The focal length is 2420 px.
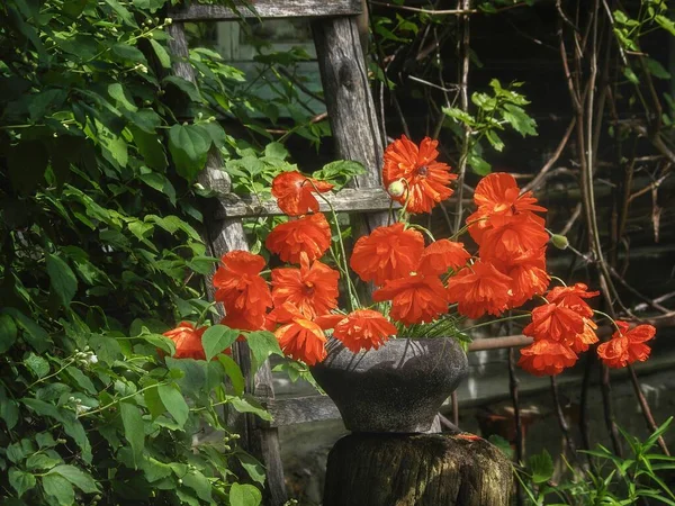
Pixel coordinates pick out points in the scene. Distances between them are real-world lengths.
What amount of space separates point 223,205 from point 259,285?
1319mm

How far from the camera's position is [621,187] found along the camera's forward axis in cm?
943

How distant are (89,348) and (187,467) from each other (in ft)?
1.20

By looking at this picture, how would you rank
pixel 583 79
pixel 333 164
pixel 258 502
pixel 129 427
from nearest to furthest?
pixel 129 427
pixel 258 502
pixel 333 164
pixel 583 79

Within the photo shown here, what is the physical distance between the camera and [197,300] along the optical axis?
573 cm

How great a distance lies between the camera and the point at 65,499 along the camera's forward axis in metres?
4.05

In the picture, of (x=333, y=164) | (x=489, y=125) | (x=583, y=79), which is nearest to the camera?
(x=333, y=164)

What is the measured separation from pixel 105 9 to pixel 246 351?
959 millimetres

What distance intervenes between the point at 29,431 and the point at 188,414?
31 cm

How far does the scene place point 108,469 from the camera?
4.92 metres

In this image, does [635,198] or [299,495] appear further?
[635,198]

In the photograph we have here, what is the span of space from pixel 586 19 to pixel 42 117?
5.11m

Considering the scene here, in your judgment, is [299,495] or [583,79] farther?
[583,79]

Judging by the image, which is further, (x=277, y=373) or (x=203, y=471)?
(x=277, y=373)

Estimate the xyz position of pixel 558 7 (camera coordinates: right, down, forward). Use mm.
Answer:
(739, -821, 8078)

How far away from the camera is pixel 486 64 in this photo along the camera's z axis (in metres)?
9.36

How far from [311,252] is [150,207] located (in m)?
1.16

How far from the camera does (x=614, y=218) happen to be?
9203 mm

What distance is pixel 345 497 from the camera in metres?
5.12

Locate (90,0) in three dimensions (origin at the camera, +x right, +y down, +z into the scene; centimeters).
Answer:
(-48, -50, 474)

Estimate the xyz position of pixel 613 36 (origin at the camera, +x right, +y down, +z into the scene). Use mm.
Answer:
(976, -765, 8539)

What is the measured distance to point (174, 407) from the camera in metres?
4.21

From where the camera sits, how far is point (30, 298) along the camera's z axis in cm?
469
